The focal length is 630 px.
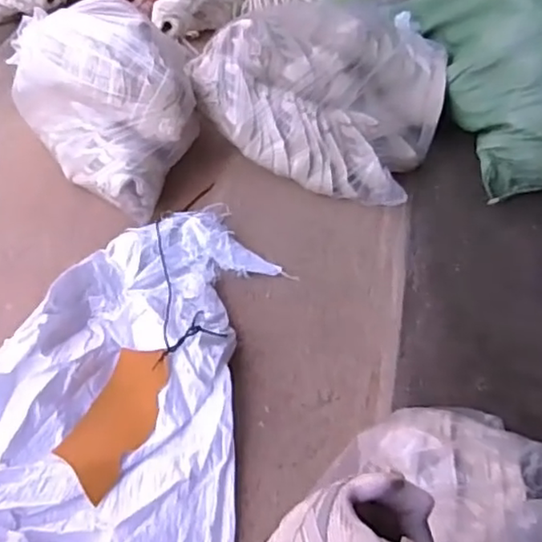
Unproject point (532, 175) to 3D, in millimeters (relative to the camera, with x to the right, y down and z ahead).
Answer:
(539, -201, 1360)

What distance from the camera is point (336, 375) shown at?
1.102 meters

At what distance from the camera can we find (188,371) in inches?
40.30

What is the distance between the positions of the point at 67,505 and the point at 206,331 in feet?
1.060

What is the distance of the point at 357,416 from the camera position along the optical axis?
1.059 metres

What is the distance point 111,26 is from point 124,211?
40.6cm

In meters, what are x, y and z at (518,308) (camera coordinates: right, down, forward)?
(0.453, 0.065, 1.233)

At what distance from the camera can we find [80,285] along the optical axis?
1127mm

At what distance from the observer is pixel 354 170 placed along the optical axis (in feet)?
4.439

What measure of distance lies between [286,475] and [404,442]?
0.671ft

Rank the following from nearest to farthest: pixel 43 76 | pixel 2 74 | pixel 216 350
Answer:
pixel 216 350 < pixel 43 76 < pixel 2 74

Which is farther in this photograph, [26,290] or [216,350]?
[26,290]

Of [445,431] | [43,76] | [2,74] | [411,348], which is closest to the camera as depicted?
[445,431]

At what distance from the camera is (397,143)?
1390mm

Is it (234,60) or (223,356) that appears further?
(234,60)

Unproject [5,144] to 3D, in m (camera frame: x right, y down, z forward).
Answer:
(-0.638, -0.302, 1.449)

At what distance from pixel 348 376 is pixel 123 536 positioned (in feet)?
1.438

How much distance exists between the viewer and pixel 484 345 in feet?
3.823

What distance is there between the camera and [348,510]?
508mm

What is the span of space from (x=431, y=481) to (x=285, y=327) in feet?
1.262

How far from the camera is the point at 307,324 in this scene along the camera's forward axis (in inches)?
45.70

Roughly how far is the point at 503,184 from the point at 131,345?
2.826 ft

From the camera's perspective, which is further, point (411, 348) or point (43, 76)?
point (43, 76)
